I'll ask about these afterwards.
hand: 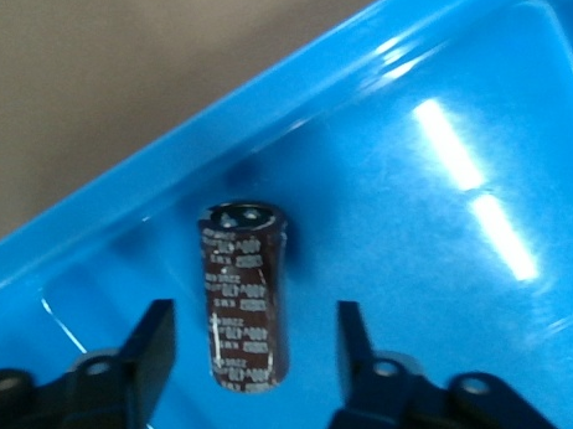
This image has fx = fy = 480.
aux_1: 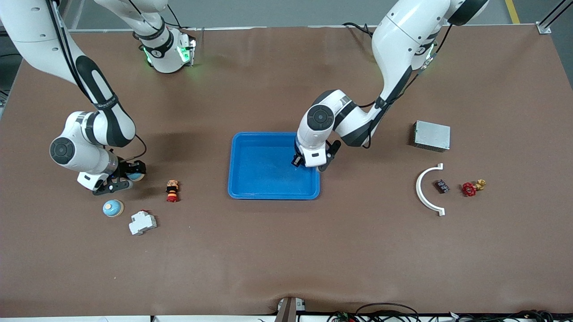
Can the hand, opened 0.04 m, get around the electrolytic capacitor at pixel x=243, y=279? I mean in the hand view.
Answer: Yep.
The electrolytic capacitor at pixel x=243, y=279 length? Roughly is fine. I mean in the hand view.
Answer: The real-world length of the electrolytic capacitor at pixel x=243, y=279 comes to approximately 0.07 m.
